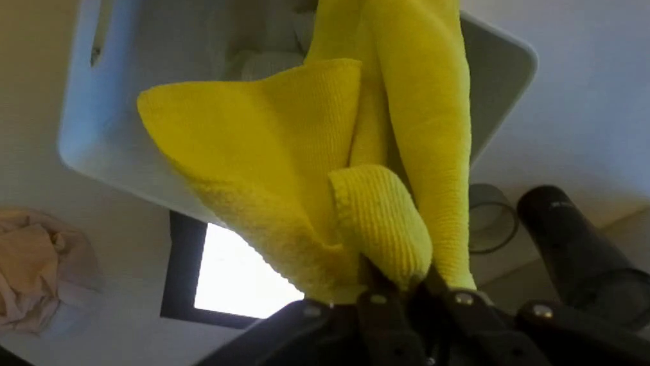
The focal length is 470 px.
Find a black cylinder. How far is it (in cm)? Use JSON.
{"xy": [611, 290], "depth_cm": 47.8}
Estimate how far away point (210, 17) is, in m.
0.54
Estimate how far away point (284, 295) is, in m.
0.66
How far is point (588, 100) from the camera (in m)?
0.58
